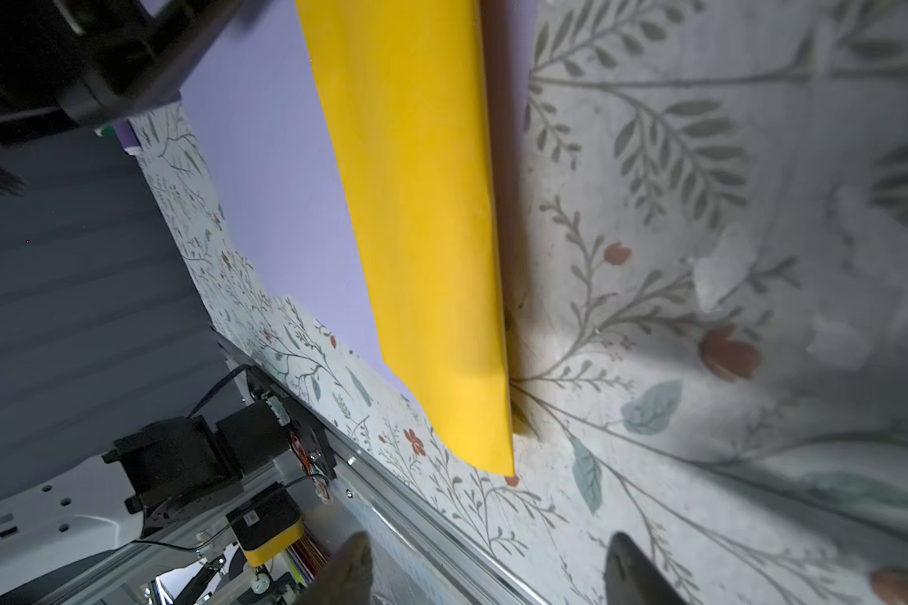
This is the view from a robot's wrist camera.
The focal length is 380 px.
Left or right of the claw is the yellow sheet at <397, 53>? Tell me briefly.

left

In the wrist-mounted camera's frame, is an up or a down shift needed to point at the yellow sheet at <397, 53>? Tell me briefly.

Up, in the image.

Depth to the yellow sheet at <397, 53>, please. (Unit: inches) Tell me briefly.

Estimated at 4.1 inches.

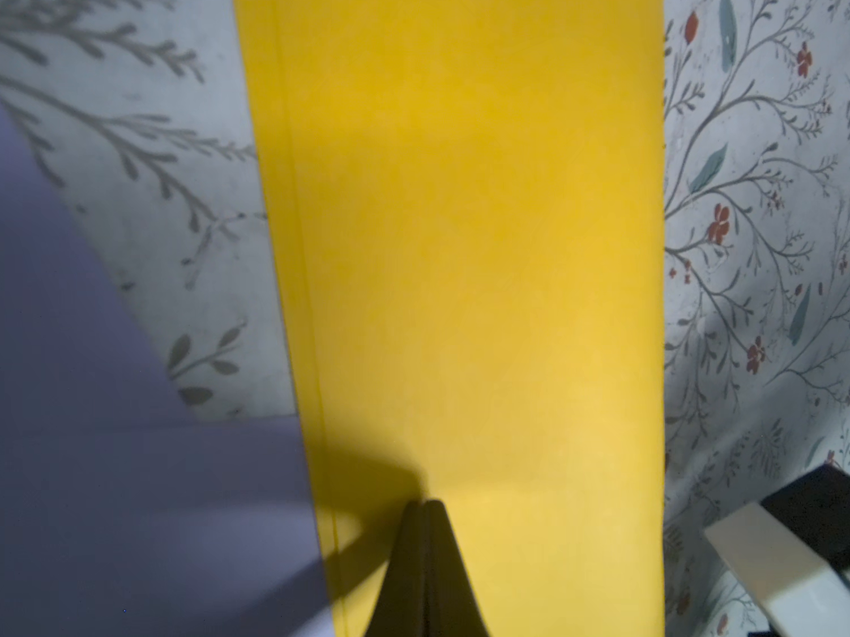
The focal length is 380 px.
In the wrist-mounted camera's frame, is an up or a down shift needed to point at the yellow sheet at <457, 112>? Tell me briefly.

Up, in the image.

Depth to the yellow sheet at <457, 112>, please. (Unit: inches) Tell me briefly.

Estimated at 3.3 inches.

